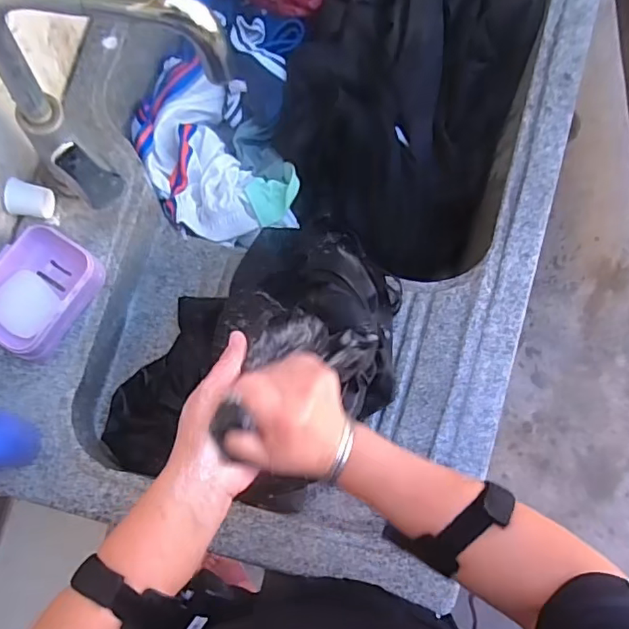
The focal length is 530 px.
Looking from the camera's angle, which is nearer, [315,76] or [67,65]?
[67,65]

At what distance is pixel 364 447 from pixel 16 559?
105.9cm

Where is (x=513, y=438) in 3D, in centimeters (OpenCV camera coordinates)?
(50.8, 32.8, 132.1)

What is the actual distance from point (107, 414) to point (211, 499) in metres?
0.290

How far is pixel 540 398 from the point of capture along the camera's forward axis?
53.64 inches

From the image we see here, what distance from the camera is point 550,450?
1312 millimetres

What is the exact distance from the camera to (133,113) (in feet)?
2.361

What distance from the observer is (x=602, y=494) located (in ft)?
4.190

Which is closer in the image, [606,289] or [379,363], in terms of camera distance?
[379,363]

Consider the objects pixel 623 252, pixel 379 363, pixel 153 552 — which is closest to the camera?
pixel 153 552

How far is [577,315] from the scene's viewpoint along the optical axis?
4.768 feet

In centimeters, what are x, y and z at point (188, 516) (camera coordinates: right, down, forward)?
(-8.7, 14.3, 35.0)

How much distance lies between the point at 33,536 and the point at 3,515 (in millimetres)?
80

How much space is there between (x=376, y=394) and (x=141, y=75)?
502 mm

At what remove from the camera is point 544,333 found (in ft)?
4.646

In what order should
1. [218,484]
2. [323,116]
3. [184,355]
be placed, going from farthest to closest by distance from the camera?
1. [323,116]
2. [184,355]
3. [218,484]

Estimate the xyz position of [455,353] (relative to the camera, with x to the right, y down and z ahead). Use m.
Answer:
(0.153, 0.049, 0.582)

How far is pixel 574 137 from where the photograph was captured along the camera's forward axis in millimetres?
1569

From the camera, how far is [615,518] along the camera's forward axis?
1252 millimetres

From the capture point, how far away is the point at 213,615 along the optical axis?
366 millimetres

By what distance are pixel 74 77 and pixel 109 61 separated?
0.042 meters

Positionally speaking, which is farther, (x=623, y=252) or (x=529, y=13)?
(x=623, y=252)

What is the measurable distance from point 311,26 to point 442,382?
50.0cm
